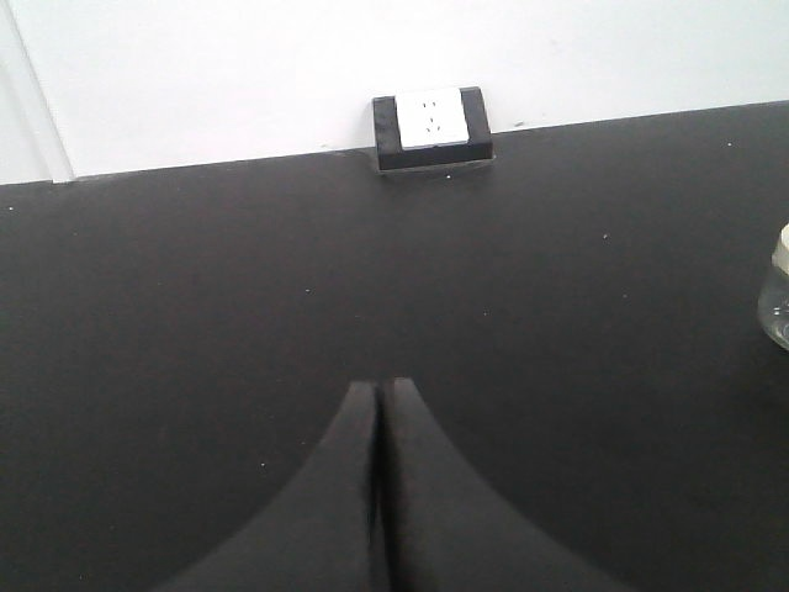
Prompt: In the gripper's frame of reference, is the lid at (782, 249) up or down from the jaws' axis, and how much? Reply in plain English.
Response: You'd move 7 cm down.

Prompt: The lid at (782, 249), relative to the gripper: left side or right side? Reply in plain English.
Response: right

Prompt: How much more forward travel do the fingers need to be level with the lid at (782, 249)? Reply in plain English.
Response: Something like 28 cm.

